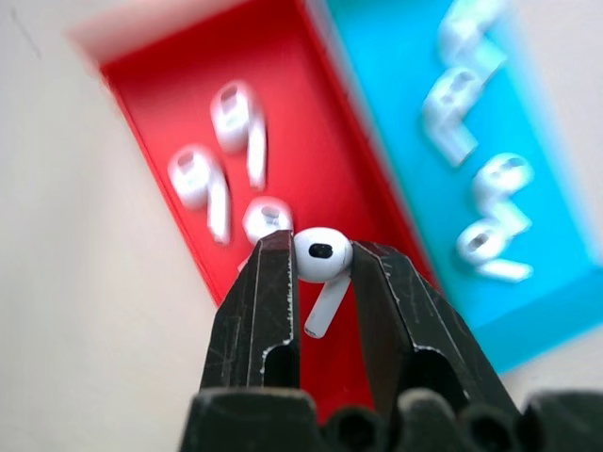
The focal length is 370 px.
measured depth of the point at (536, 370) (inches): 5.9
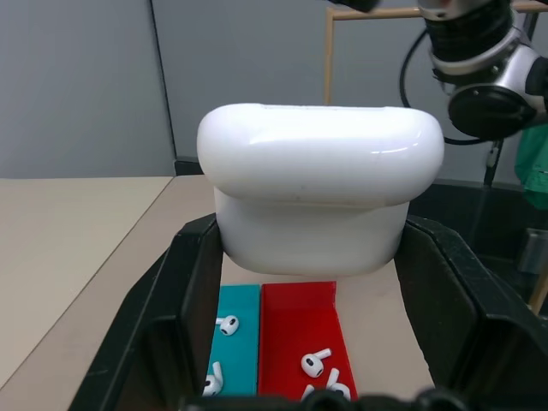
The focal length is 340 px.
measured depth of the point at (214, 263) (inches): 3.4
